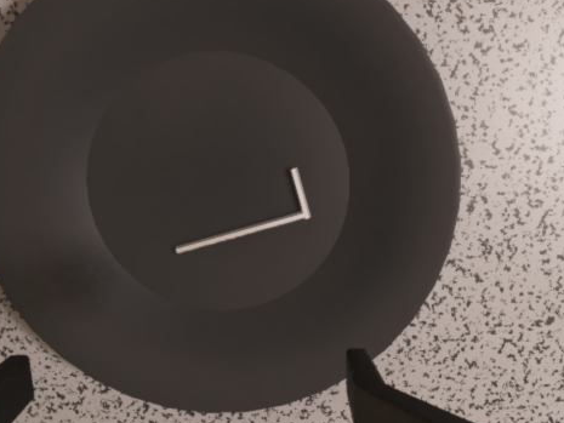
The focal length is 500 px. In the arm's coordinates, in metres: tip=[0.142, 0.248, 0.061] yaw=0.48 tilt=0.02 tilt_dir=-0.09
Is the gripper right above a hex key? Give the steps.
Hex key: pixel (260, 226)
Going straight down, the gripper lands at: (228, 251)
Error right in the picture: about 0.015 m
Error up in the picture: about 0.012 m
Picture right, in the arm's axes = (cos(yaw), sin(yaw)) = (cos(0.48), sin(0.48)) = (0.887, 0.462)
Picture up, in the arm's axes = (-sin(yaw), cos(yaw)) = (-0.462, 0.887)
Move = error right * picture right + error up * picture up = 0.015 * (0.887, 0.462) + 0.012 * (-0.462, 0.887) = (0.008, 0.018) m
New position = tip + move = (0.142, 0.248) + (0.008, 0.018) = (0.150, 0.266) m
Length of the move = sqrt(0.008^2 + 0.018^2) = 0.01970 m
Lined up (within 0.02 m)? 0.01970 < 0.02, so yes
